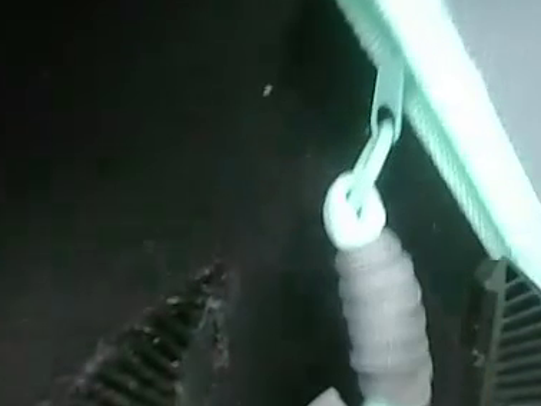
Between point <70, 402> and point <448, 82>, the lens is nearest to point <70, 402>.
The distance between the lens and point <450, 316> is 156 millimeters.
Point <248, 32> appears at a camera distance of 136 millimeters.
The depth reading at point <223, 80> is 138 millimeters.
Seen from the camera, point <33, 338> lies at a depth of 146 millimeters.
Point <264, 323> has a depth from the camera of 152 millimeters.
